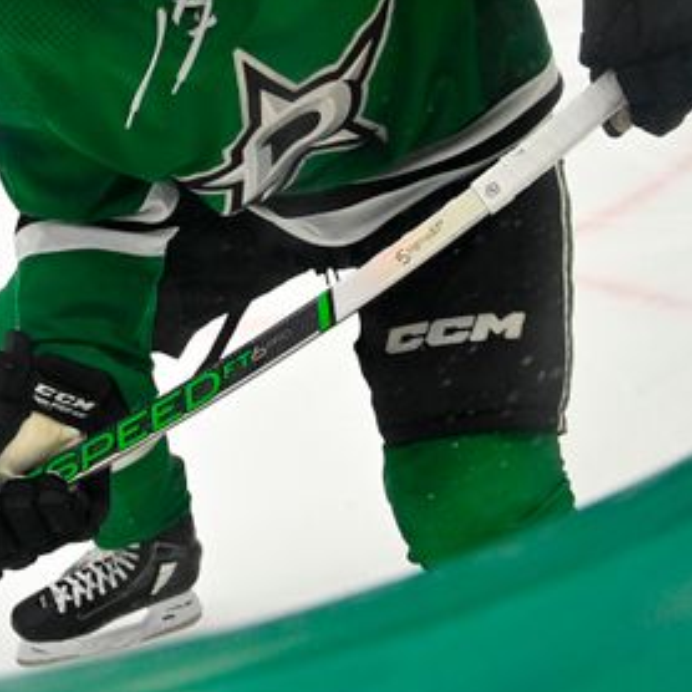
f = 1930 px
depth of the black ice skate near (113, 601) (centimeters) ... 212.3
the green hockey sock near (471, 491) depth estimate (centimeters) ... 176.5
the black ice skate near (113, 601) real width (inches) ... 4.4
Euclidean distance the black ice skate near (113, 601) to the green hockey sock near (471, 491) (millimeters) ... 527
